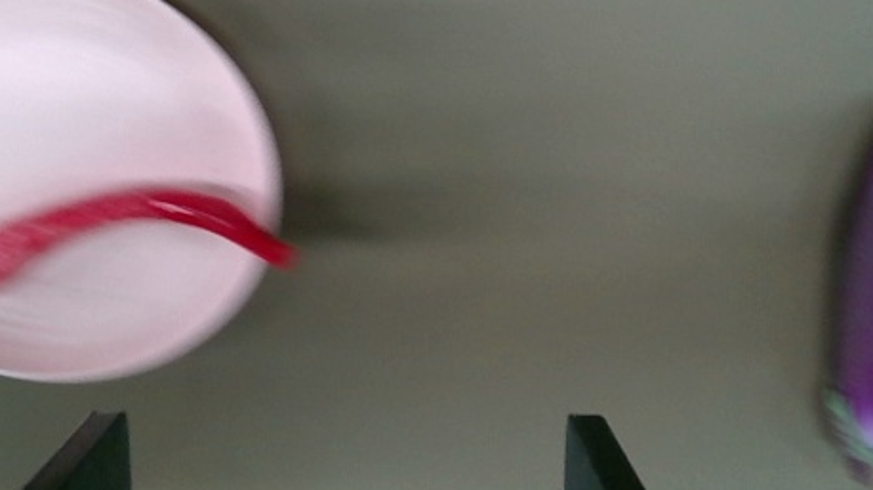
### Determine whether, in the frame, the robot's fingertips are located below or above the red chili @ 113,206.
below

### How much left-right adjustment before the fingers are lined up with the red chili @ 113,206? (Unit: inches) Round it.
5 inches to the left

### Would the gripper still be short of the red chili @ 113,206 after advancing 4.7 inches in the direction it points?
yes

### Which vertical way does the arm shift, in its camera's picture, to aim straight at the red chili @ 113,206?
up

